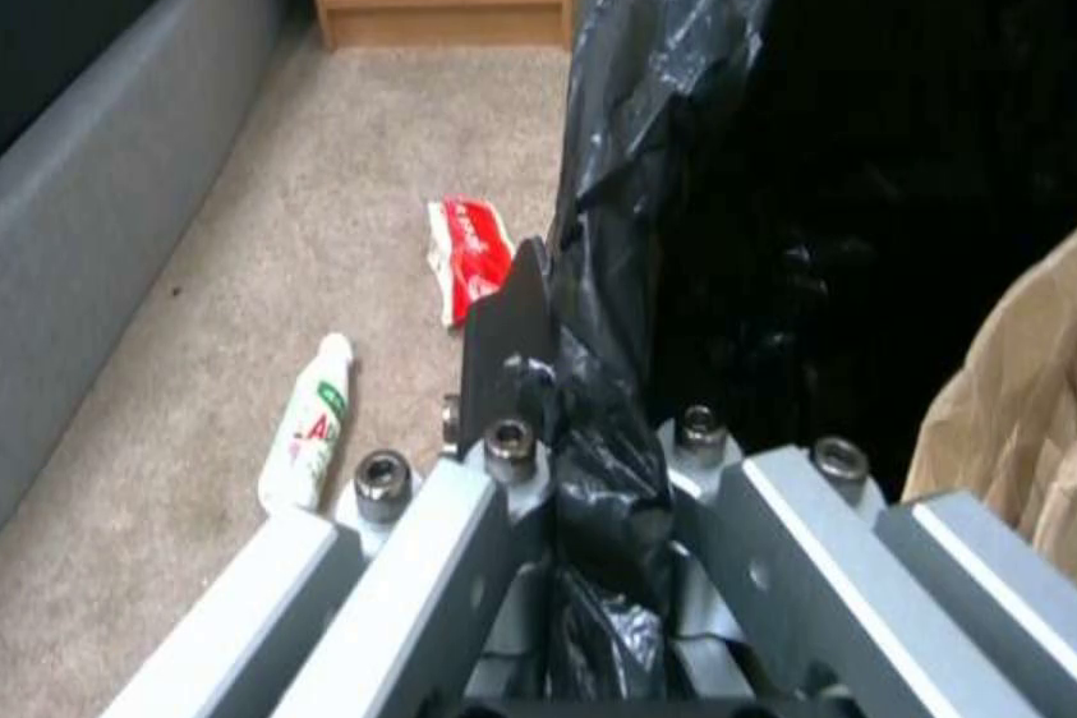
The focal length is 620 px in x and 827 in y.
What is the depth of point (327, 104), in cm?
88.6
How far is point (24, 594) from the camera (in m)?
0.493
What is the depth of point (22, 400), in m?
0.529
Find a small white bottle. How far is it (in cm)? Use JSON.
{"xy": [303, 446], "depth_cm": 49.5}
